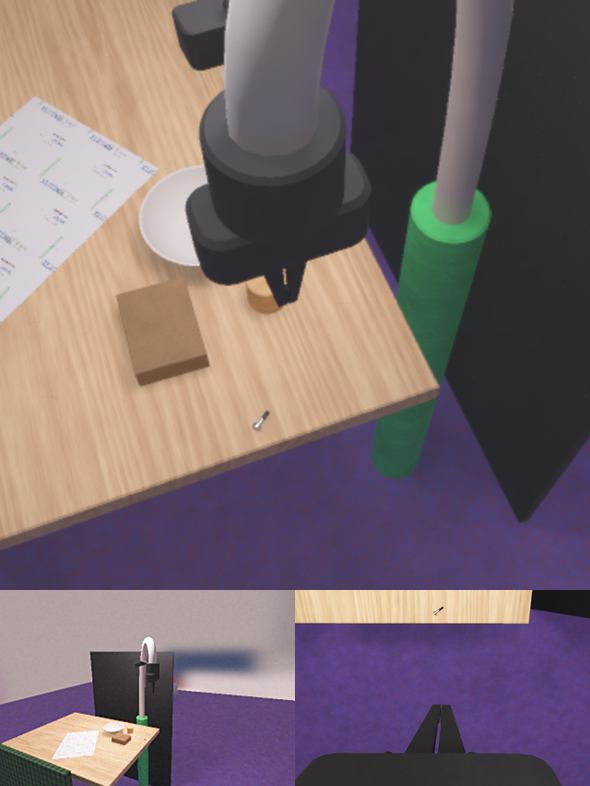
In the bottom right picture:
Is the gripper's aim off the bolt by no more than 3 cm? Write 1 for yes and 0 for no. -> 0
